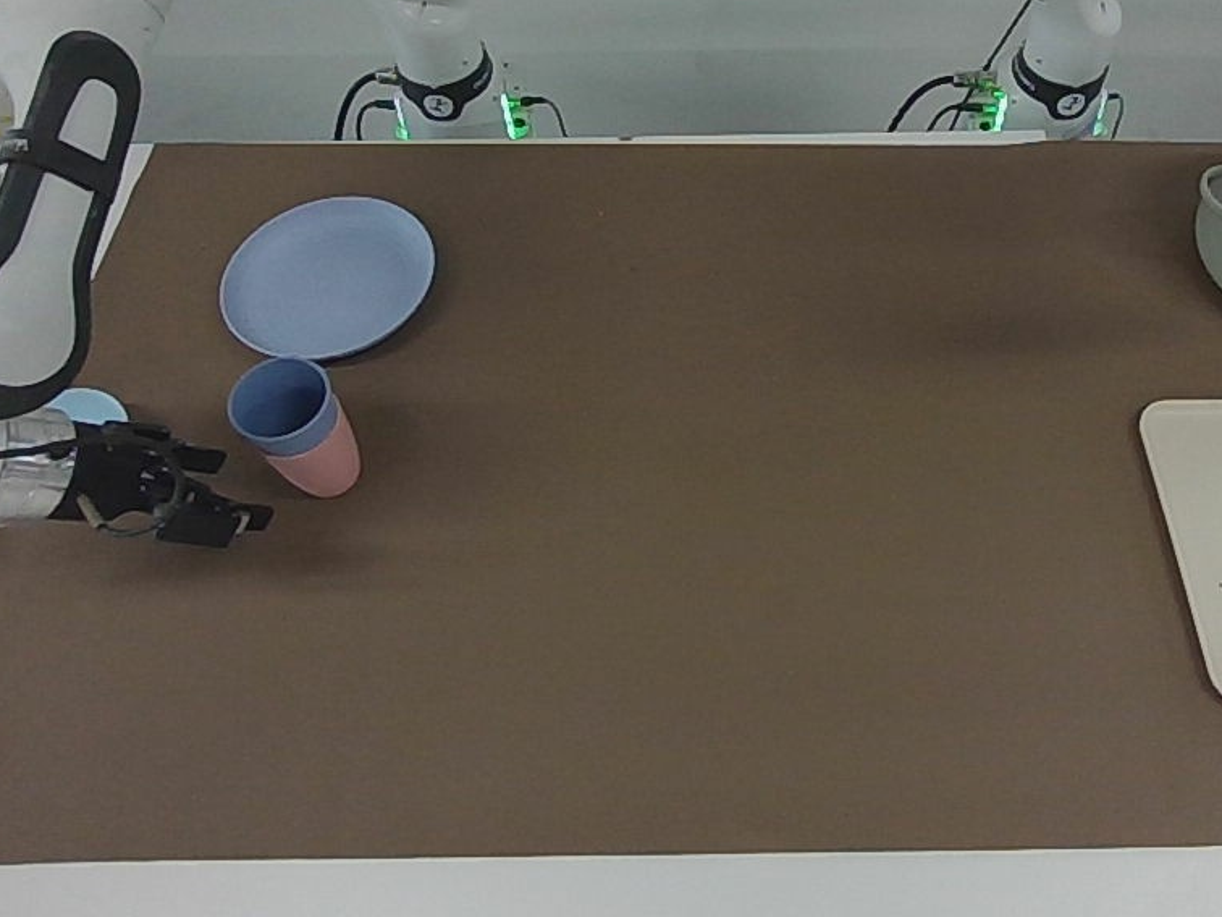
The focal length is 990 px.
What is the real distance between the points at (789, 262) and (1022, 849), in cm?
62.8
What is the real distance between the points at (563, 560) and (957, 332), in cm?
48.0
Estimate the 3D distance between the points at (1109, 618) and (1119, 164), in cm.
58.7
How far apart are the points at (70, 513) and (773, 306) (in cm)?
66.1
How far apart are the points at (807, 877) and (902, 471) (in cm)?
37.2
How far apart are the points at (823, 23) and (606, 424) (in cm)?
111.6
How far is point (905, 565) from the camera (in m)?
0.924
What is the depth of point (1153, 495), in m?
0.963
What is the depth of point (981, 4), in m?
1.841
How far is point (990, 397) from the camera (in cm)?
103.6
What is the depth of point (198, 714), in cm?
83.7
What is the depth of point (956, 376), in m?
1.052
